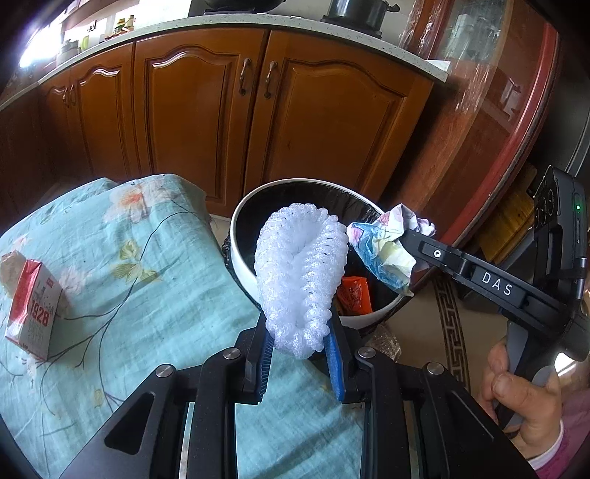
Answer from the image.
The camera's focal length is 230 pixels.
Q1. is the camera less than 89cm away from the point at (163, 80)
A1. Yep

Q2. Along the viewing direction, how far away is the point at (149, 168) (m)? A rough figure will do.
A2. 0.76m

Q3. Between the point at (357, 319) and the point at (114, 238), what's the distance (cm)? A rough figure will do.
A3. 27cm

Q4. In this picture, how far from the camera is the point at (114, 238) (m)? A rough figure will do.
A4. 0.21m

